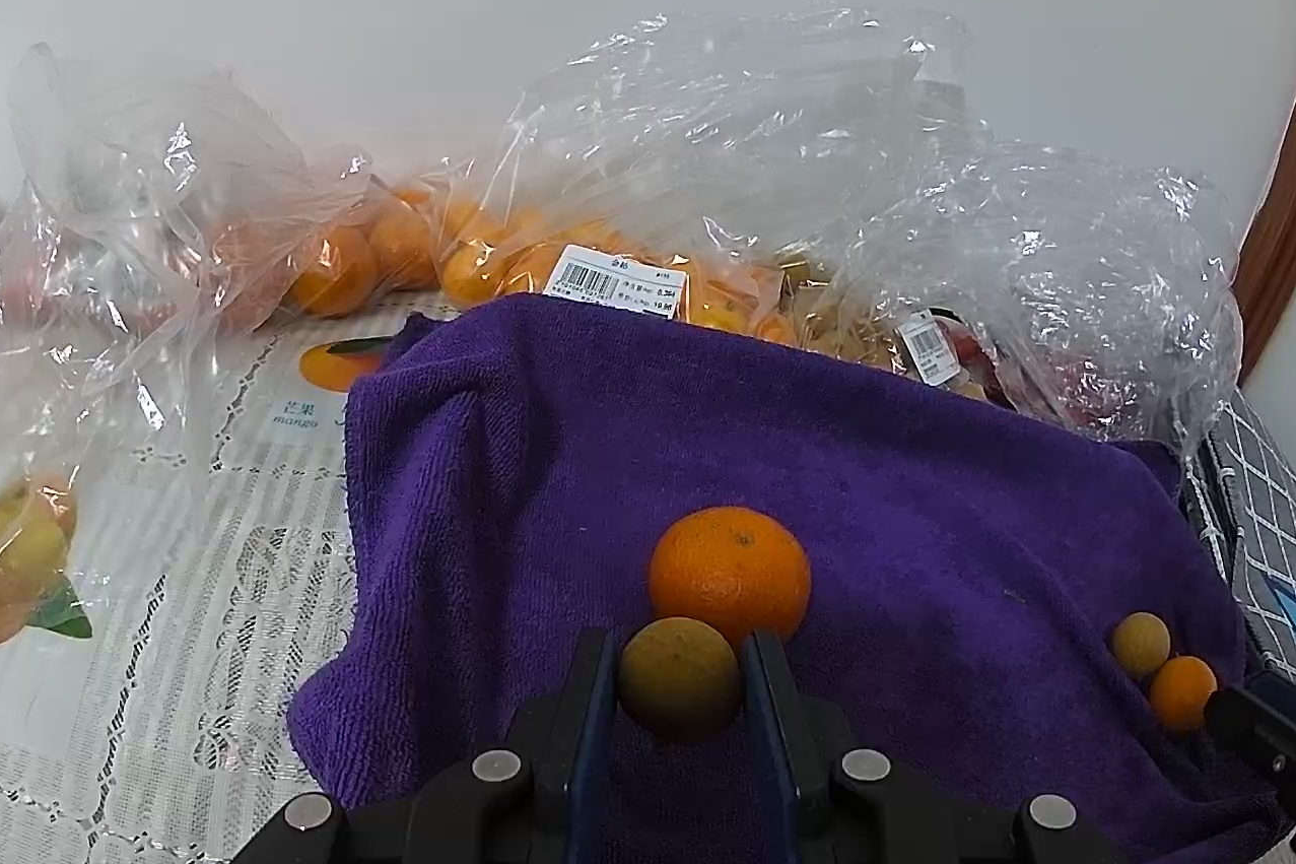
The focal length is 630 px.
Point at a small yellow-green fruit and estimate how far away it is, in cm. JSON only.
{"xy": [679, 678], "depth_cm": 11.1}
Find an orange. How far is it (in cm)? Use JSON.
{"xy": [732, 577], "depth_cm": 14.8}
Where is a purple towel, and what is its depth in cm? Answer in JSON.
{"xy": [791, 445], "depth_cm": 23.7}
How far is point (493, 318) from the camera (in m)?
0.191
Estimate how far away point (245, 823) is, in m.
0.096
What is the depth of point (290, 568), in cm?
14.7
